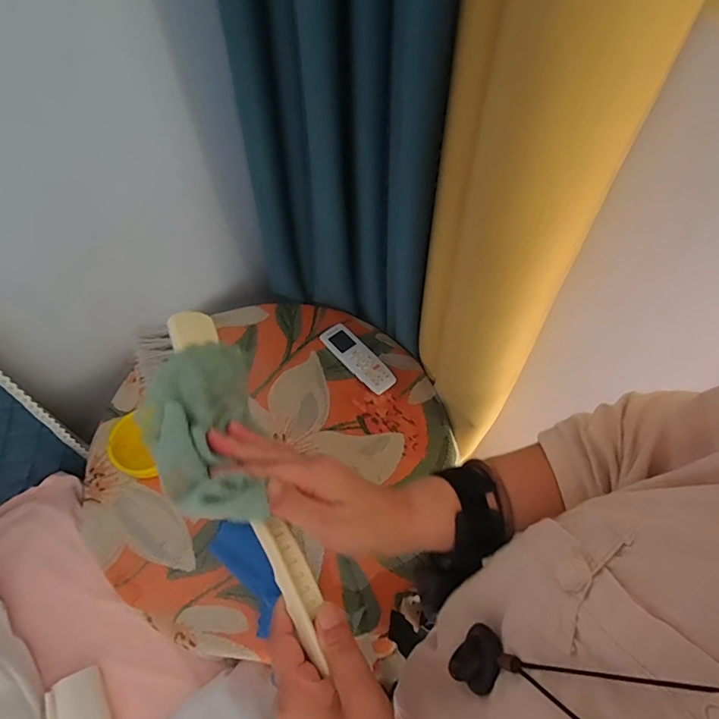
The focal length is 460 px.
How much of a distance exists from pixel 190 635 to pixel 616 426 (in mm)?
581

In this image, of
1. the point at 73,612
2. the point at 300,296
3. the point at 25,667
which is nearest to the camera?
the point at 25,667

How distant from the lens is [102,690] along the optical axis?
0.592 m

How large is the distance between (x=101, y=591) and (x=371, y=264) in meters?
0.620

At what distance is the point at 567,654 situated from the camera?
0.740 ft

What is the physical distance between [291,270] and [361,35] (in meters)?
0.429

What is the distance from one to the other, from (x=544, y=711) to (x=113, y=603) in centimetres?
65.5

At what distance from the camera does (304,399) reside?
0.781 metres

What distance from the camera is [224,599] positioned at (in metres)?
0.624

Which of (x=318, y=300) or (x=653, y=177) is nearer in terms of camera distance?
(x=653, y=177)

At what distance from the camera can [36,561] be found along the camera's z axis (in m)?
0.656

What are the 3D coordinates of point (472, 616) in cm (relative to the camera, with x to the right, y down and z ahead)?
(7.4, 16.9, 30.0)

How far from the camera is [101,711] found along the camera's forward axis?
0.579 metres

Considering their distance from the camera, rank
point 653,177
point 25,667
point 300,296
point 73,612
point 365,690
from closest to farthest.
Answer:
1. point 365,690
2. point 653,177
3. point 25,667
4. point 73,612
5. point 300,296

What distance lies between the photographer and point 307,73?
462 mm

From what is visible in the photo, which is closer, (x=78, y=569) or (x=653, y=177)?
(x=653, y=177)

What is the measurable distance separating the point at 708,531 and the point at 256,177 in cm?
61.2

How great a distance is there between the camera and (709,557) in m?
0.198

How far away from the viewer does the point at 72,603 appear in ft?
2.105

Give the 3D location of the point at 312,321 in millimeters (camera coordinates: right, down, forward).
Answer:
(-89, -71, 870)

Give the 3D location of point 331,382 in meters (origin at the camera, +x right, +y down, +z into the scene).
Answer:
(-0.050, 0.041, 0.805)

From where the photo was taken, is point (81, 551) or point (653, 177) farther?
point (81, 551)

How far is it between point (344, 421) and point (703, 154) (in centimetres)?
57.0
